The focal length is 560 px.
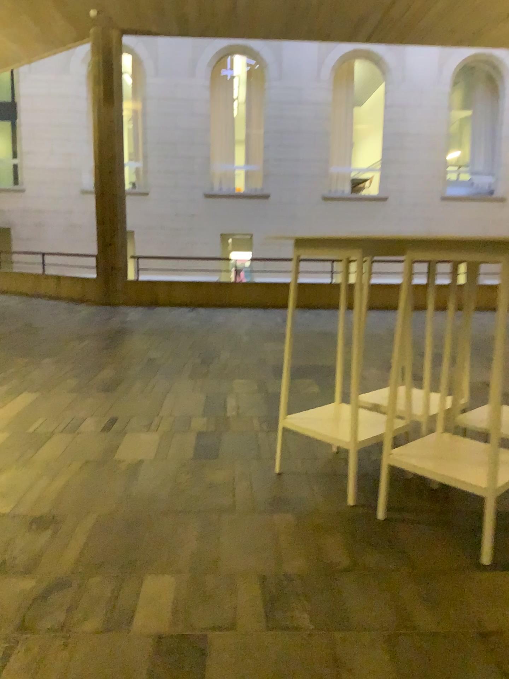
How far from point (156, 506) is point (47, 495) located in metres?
0.52

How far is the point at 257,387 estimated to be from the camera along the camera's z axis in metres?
4.48

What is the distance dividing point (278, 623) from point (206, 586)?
294 mm

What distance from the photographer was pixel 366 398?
2973 millimetres

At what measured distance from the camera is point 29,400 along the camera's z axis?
4.05 metres

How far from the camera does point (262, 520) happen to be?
2.37 m

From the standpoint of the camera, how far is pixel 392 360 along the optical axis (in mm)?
2330

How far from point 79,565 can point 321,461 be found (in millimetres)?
1420

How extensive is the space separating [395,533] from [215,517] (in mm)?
745

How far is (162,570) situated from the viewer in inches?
77.9

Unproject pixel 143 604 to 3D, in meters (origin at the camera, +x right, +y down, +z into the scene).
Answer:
(-0.35, 0.87, 1.79)

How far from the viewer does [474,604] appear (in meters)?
1.83

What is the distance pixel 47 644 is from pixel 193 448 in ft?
5.29

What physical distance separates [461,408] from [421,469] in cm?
64

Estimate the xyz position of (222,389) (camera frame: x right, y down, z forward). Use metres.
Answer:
(-0.24, 0.45, 4.40)

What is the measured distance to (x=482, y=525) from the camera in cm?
201

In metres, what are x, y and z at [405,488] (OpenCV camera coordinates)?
(0.72, 0.74, 2.67)

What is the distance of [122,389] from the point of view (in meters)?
4.39
